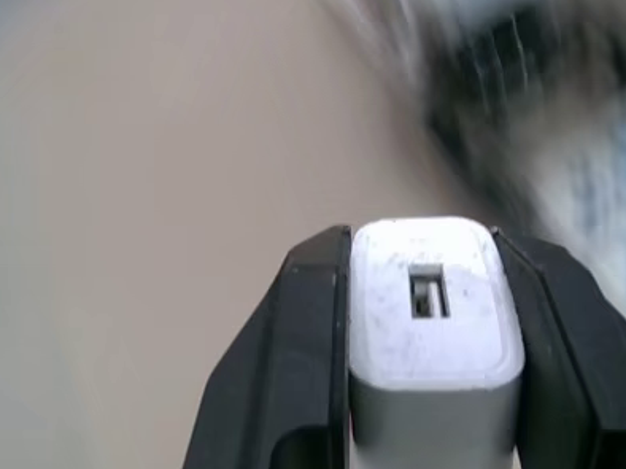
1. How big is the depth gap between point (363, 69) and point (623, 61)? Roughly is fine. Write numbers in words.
eleven centimetres
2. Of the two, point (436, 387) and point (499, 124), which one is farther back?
point (499, 124)
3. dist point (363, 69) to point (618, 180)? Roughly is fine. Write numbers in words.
seventeen centimetres
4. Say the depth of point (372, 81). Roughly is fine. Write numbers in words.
thirty-five centimetres
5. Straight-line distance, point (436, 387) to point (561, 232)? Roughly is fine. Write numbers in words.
seventeen centimetres
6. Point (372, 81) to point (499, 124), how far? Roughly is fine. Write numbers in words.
ten centimetres
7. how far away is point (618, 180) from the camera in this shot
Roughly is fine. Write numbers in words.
twenty-two centimetres
